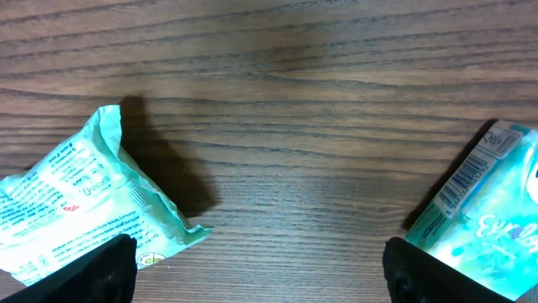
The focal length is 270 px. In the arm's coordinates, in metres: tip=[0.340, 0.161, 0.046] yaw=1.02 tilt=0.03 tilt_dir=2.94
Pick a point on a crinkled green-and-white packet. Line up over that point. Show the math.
Crinkled green-and-white packet: pixel (85, 199)
Where the gripper would land: (267, 178)
Offset right in the picture ~ -0.082 m
Offset up in the picture ~ 0.000 m
Picture right, in the arm's axes = (cos(yaw), sin(yaw)) = (cos(1.02), sin(1.02)) = (0.523, 0.852)
Picture up, in the arm's axes = (-sin(yaw), cos(yaw)) = (-0.852, 0.523)
Move = offset right * picture right + offset up * picture up = -0.082 * (0.523, 0.852) + 0.000 * (-0.852, 0.523) = (-0.043, -0.070) m
New position = tip + move = (0.340, 0.161) + (-0.043, -0.070) = (0.297, 0.091) m
Length of the move = sqrt((-0.043)**2 + (-0.070)**2) = 0.082 m
Lined up to begin with (within 0.02 m)? 0.082 >= 0.02, so no
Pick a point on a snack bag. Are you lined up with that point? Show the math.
Snack bag: pixel (473, 230)
Where the gripper would land: (267, 178)
Offset right in the picture ~ 0.093 m
Offset up in the picture ~ -0.010 m
Picture right, in the arm's axes = (cos(yaw), sin(yaw)) = (cos(1.02), sin(1.02)) = (0.523, 0.852)
Picture up, in the arm's axes = (-sin(yaw), cos(yaw)) = (-0.852, 0.523)
Move = offset right * picture right + offset up * picture up = 0.093 * (0.523, 0.852) + (-0.010) * (-0.852, 0.523) = (0.057, 0.074) m
New position = tip + move = (0.340, 0.161) + (0.057, 0.074) = (0.397, 0.235) m
Length of the move = sqrt(0.057**2 + 0.074**2) = 0.093 m
Lined up (within 0.02 m)? 0.093 >= 0.02, so no
